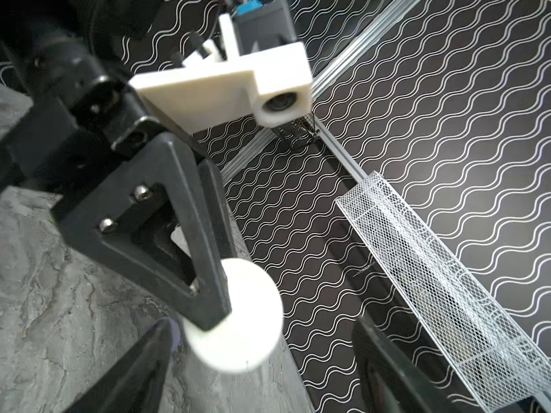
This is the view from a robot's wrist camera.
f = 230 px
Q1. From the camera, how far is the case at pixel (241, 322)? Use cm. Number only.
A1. 10.5

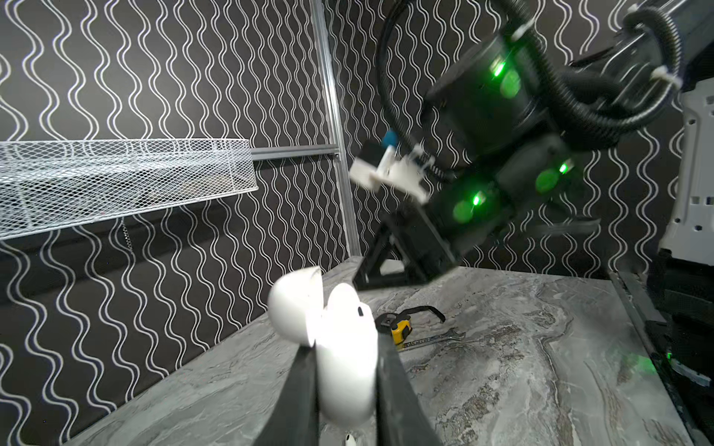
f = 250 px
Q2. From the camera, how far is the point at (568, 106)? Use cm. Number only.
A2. 16.9

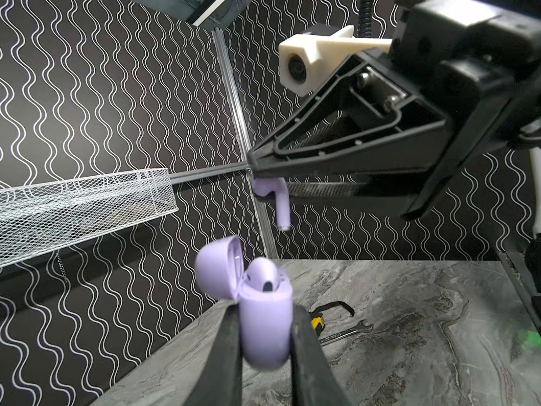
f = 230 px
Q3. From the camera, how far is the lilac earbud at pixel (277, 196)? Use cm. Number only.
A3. 11.2

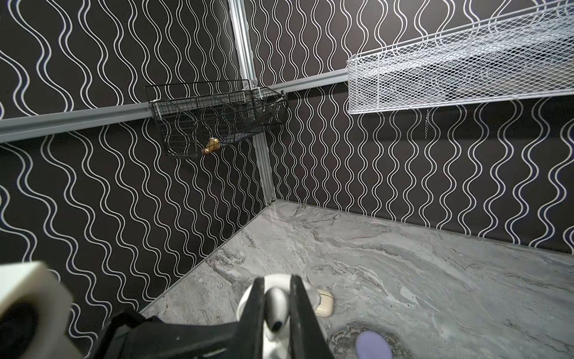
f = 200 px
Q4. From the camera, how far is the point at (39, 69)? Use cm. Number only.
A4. 33.4

